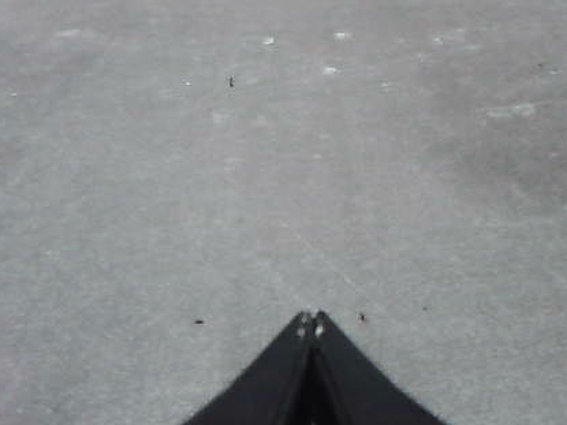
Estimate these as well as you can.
Q1. Give me the range from the camera to the bare grey table at <205, 181>. Use inches. Return JSON.
A1. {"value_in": 14.3}

Q2. Is it point <504, 216> or point <243, 73> that's farther from the camera? Return JSON.
A2. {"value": "point <243, 73>"}

Q3. How far does the camera sit from point <253, 310>? Use inches. Return JSON.
A3. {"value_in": 10.9}

